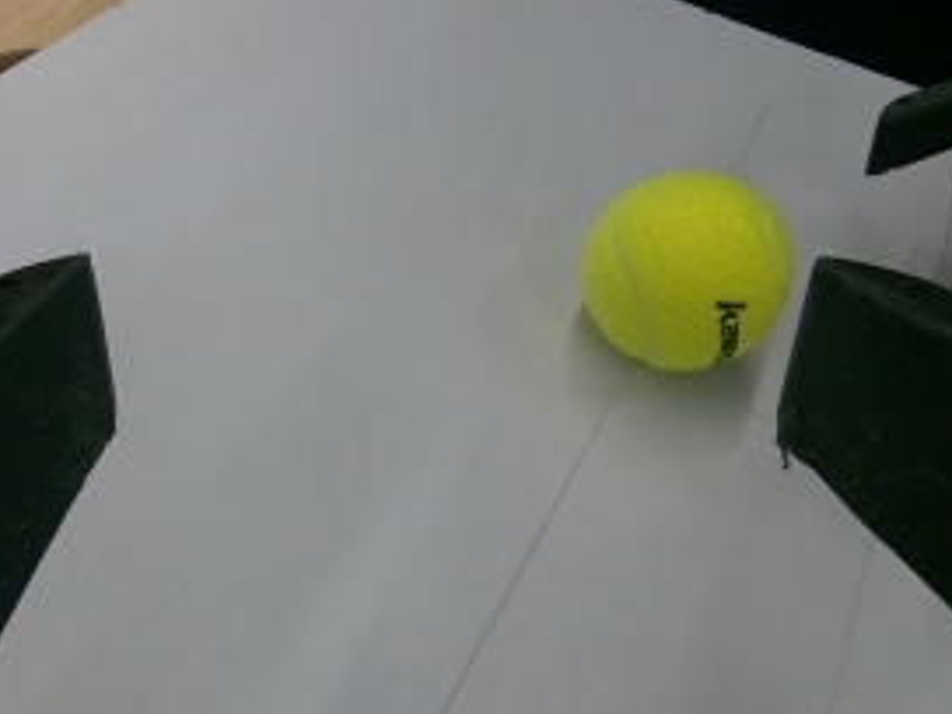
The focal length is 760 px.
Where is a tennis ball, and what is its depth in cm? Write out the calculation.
Location: (691, 260)
Endpoints: (582, 271), (792, 271)
Size in the image = 792 - 582 = 210 px
True size ≈ 6.4 cm
Depth = focal length · true size / size in the image = 760 · 6.4 / 210 = 23.2 cm
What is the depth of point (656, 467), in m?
0.25
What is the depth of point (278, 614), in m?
0.21
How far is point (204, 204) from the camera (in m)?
0.30
